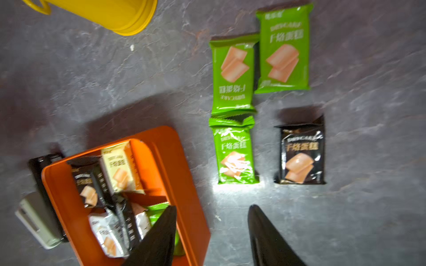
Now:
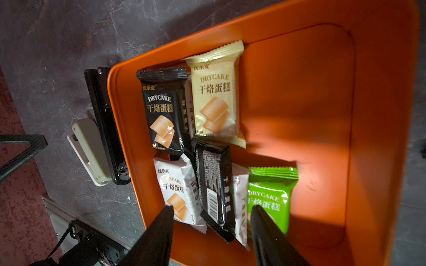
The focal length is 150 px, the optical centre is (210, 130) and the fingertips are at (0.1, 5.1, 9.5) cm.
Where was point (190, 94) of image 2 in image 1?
[105, 168]
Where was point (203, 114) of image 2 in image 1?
[115, 179]
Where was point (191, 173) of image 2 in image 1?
[114, 219]
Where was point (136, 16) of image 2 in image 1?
[66, 119]
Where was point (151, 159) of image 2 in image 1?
[86, 216]
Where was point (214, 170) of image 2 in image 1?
[122, 215]
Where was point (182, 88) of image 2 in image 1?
[98, 166]
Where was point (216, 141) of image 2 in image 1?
[125, 194]
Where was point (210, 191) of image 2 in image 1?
[124, 229]
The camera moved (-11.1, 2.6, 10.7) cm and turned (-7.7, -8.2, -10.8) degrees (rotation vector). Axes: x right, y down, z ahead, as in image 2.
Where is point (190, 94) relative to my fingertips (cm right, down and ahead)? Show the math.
In image 1: (105, 168)
Lens distortion: small
Corrected for the turn = (105, 168) rotated by (7.7, 8.2, 10.8) degrees = (133, 129)
Shift in x = 133 - 190 = -57 px
Pixels from centre = 133 - 210 = -77 px
Depth = (focal length * move right - pixels from centre * move ahead) / shift = (150 * (-11.1) - (-77) * 10.7) / (-57) = (-1665 - (-823.9)) / (-57) = -841.1 / (-57) = 14.8 cm
Right of the camera ~ -1.9 cm
Down from the camera ~ -3.3 cm
Offset = (right, down, depth) - fingertips = (-1.9, -3.3, 14.8) - (0.1, 5.1, 9.5) = (-2.0, -8.4, 5.3) cm
If I closed now, would that point be between the fingertips? no
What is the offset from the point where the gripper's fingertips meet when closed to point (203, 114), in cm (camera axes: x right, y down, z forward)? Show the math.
In image 1: (115, 179)
Lens distortion: small
Corrected for the turn = (115, 179) rotated by (7.7, 8.2, 10.8) degrees = (140, 140)
Shift in x = 140 - 203 = -63 px
Pixels from centre = 140 - 210 = -70 px
Depth = (focal length * move right - pixels from centre * move ahead) / shift = (150 * (-11.1) - (-70) * 10.7) / (-63) = (-1665 - (-749)) / (-63) = -916 / (-63) = 14.5 cm
Right of the camera ~ -0.6 cm
Down from the camera ~ -1.4 cm
Offset = (right, down, depth) - fingertips = (-0.6, -1.4, 14.5) - (0.1, 5.1, 9.5) = (-0.7, -6.5, 5.0) cm
If I closed now, would that point be between the fingertips? no
